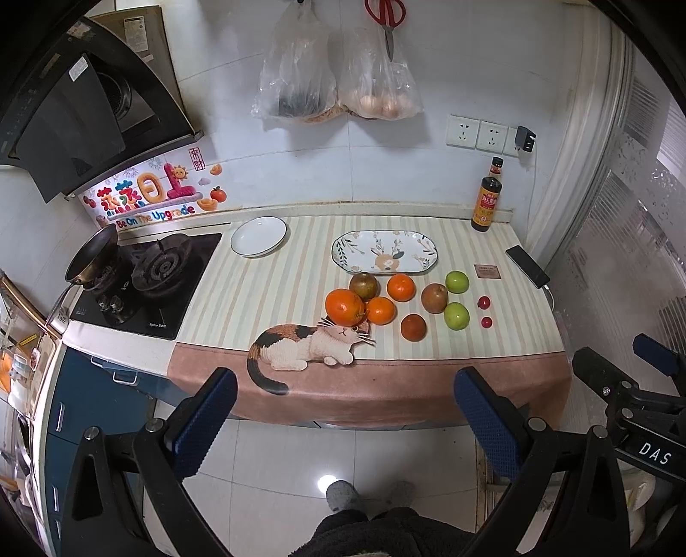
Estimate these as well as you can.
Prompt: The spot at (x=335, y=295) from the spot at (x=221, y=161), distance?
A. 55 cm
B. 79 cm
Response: A

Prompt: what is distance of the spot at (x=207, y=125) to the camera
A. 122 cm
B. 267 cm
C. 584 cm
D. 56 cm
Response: D

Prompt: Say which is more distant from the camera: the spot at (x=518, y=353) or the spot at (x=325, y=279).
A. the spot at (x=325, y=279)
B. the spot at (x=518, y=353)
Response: A

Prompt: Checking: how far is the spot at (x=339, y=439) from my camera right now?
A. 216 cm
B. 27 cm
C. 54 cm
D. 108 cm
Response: D

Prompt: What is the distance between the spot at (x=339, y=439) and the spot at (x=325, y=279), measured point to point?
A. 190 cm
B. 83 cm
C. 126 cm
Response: B

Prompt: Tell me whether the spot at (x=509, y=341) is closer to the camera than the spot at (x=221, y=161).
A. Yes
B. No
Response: A

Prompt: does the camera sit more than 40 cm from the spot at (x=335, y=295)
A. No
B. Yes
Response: B

